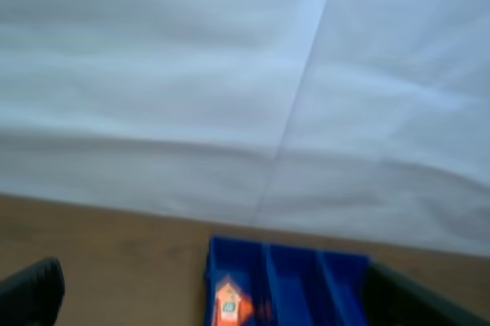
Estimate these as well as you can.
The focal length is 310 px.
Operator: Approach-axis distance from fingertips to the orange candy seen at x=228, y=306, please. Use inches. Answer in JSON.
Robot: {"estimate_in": 10.1}
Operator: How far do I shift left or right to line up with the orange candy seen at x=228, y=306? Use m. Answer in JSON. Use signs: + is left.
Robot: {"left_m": -0.018}
